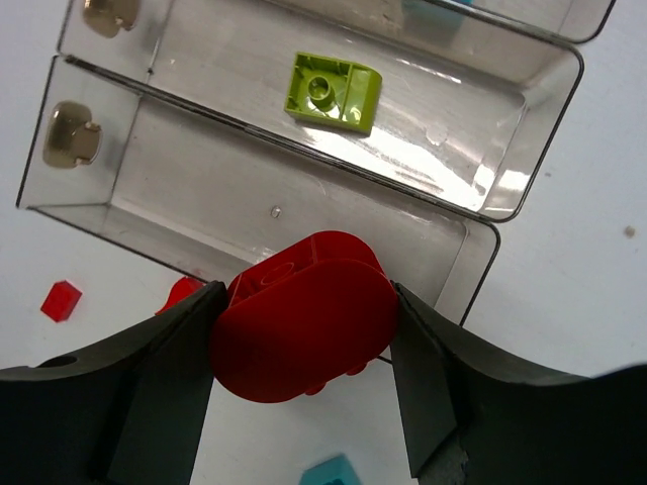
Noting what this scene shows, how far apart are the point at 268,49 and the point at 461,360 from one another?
0.22 meters

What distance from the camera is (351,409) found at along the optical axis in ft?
0.84

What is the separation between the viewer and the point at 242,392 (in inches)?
5.05

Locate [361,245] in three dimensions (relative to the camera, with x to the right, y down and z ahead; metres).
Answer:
(0.013, -0.001, 0.142)

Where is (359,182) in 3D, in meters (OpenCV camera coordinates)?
(0.021, -0.040, 0.239)

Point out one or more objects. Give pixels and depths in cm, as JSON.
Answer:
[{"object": "rounded red lego", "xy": [304, 318], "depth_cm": 12.0}, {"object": "yellow-green lego", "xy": [333, 91], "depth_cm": 21.3}]

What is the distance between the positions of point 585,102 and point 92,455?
0.27m

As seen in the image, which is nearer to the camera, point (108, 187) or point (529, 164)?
point (529, 164)

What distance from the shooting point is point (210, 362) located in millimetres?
127

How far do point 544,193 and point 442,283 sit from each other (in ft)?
0.25

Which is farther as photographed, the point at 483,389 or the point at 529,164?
the point at 529,164

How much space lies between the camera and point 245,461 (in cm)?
27.0

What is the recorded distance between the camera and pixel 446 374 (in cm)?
8.0

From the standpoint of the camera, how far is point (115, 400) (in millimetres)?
71

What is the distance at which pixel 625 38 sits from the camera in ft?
0.69

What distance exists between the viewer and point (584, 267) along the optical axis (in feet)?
0.74

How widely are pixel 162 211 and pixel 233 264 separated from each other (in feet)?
0.19

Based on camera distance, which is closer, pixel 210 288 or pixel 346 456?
pixel 210 288
